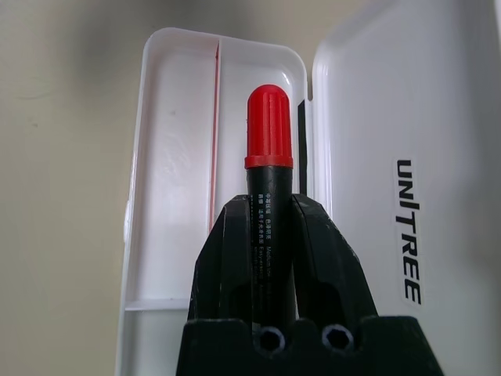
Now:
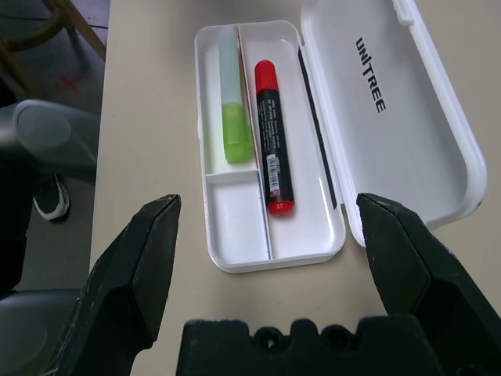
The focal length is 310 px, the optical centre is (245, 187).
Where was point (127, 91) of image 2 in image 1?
[18, 113]
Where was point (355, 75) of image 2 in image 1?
[382, 208]
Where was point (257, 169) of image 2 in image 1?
hidden
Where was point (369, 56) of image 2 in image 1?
[415, 201]
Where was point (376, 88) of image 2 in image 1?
[414, 261]
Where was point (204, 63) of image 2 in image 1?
[156, 89]
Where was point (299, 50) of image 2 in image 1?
[301, 103]
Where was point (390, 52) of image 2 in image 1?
[461, 237]
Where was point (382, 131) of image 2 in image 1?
hidden
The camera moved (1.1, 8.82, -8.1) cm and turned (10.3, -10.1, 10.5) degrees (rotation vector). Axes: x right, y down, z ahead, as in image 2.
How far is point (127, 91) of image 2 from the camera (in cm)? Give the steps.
In image 1: (18, 113)
Lens distortion: small
Corrected for the turn = (18, 113) rotated by (-10.3, 10.1, -10.5) degrees = (92, 207)
Disparity in y = 207 − 91 = 116 px
Pixels from centre = 207 − 187 = 20 px
Depth = (focal length × move down − pixels from centre × move ahead) ÷ disparity = (310 × 8.82 − 20 × (-8.1)) ÷ 116 = (2734.2 − (-162)) ÷ 116 = 2896.2 ÷ 116 = 25.0 cm
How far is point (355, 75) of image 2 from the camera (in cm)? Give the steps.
In image 1: (382, 208)
Lens distortion: small
Corrected for the turn = (382, 208) rotated by (-10.3, 10.1, -10.5) degrees = (465, 236)
Disparity in y = 236 − 75 = 161 px
Pixels from centre = 236 − 187 = 49 px
Depth = (focal length × move down − pixels from centre × move ahead) ÷ disparity = (310 × 8.82 − 49 × (-8.1)) ÷ 161 = (2734.2 − (-396.9)) ÷ 161 = 3131.1 ÷ 161 = 19.4 cm
